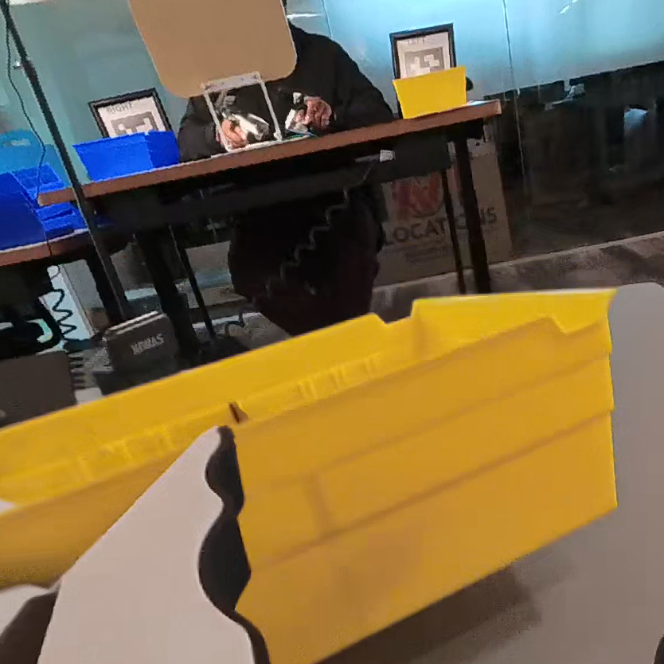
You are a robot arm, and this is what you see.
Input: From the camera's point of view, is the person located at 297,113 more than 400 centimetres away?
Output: No.
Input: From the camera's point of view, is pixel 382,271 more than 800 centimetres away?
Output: No.
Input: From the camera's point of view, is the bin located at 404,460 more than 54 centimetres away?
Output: No.
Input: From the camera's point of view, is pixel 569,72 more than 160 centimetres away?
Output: Yes.
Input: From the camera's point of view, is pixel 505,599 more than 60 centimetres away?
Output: No.
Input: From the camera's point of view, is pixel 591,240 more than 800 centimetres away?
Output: No.
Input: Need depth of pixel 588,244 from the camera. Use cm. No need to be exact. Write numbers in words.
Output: Four hundred five centimetres.
